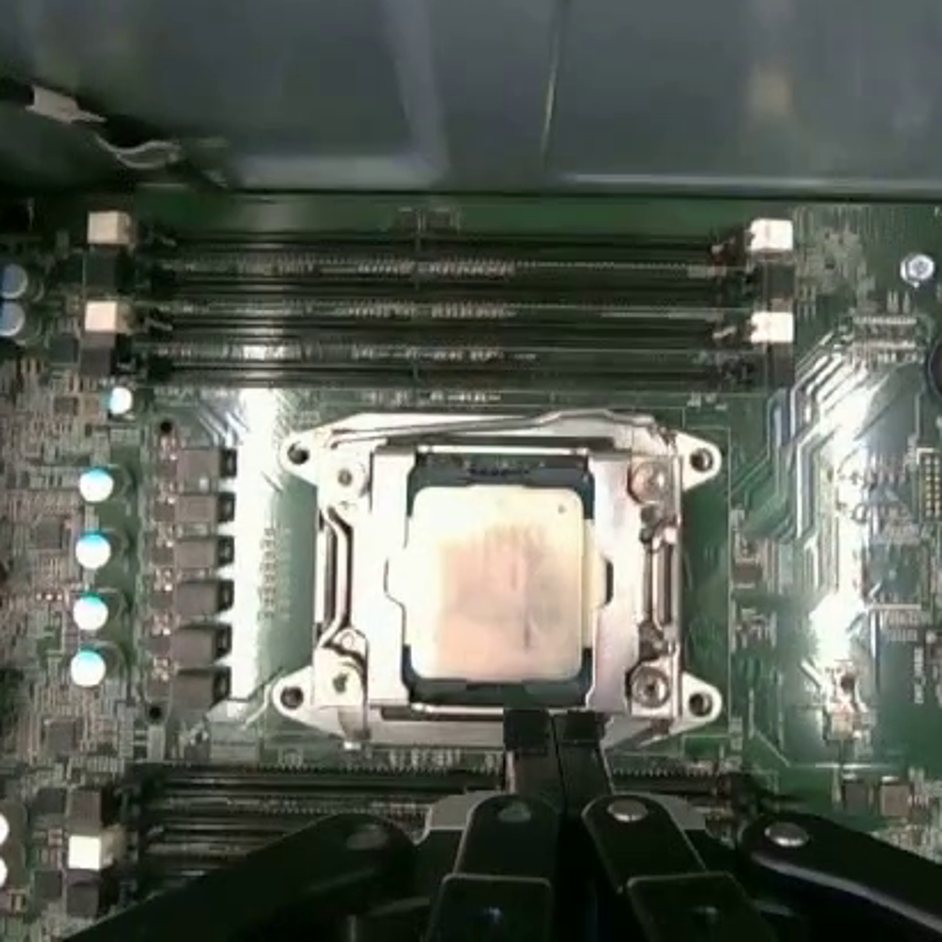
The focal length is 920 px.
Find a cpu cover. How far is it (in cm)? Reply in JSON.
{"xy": [653, 570], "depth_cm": 20.5}
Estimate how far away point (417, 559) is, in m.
0.204
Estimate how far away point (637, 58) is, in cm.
15.2
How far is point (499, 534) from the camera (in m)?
0.204
